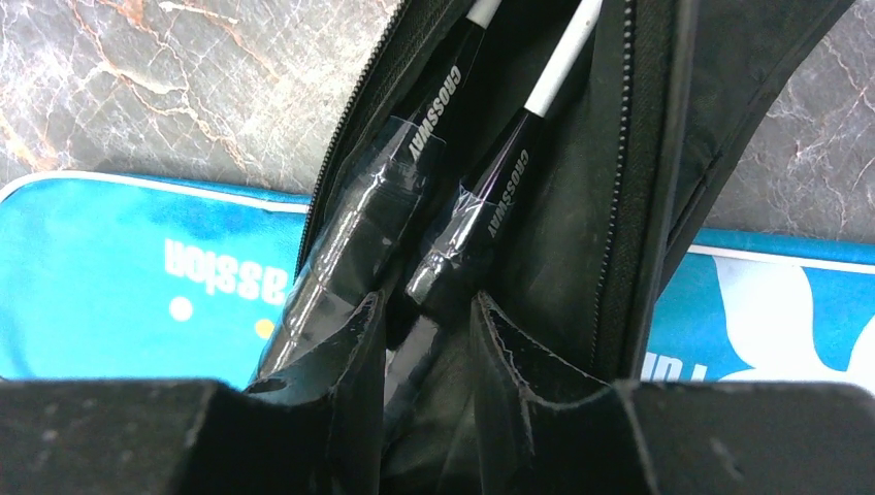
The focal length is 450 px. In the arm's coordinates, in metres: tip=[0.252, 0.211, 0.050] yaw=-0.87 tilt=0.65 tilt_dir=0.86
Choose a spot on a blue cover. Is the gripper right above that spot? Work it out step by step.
Blue cover: pixel (147, 262)
Going straight down, the gripper lands at: (430, 299)
Gap right in the image ≈ -0.123 m
Gap up in the image ≈ 0.003 m
Image right, in the arm's axes = (cos(yaw), sin(yaw)) = (cos(-0.87), sin(-0.87)) = (0.645, -0.764)
Image up, in the arm's axes = (-sin(yaw), cos(yaw)) = (0.764, 0.645)
Move = gap right × image right + gap up × image up = -0.123 × (0.645, -0.764) + 0.003 × (0.764, 0.645) = (-0.077, 0.096) m
New position = tip + move = (0.252, 0.211) + (-0.077, 0.096) = (0.175, 0.307) m
Length of the move = √((-0.077)² + 0.096²) = 0.123 m
Lined up (within 0.02 m)? 0.123 ≥ 0.02, so no
